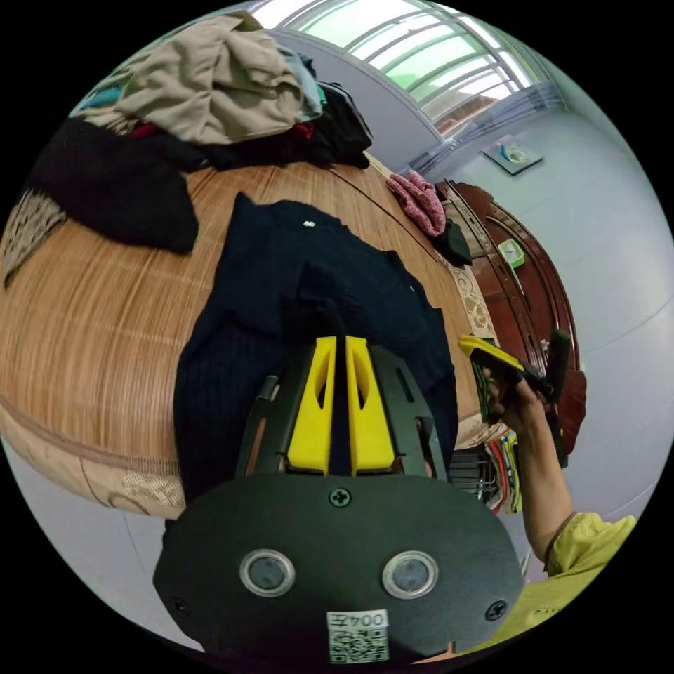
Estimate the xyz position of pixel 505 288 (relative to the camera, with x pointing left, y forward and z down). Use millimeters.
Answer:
(-1135, 1042, -378)

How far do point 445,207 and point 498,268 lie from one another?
0.84 meters

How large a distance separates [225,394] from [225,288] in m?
0.12

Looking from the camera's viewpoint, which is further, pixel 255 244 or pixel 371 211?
pixel 371 211

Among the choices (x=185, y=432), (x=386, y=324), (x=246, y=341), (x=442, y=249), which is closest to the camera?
(x=185, y=432)

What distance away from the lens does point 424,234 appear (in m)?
1.03

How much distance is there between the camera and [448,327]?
2.275 feet

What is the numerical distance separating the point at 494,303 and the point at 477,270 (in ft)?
0.95

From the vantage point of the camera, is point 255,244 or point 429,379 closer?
point 255,244

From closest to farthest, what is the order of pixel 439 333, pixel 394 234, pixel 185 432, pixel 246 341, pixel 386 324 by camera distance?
pixel 185 432
pixel 246 341
pixel 386 324
pixel 439 333
pixel 394 234

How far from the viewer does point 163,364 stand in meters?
0.15

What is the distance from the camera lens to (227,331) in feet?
0.64

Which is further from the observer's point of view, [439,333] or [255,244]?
[439,333]

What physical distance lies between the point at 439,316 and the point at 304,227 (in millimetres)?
454

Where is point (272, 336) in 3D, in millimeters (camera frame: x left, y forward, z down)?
(79, 227, -8)

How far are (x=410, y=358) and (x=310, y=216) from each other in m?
0.36

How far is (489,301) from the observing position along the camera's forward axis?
1.09 metres

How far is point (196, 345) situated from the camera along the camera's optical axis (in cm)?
16.1

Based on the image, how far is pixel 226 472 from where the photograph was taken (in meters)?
0.15

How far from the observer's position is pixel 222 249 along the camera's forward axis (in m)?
0.23

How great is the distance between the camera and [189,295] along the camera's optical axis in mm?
185

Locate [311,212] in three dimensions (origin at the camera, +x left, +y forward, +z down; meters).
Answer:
(0.059, 0.366, -0.278)

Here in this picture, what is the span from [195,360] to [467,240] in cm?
182.2
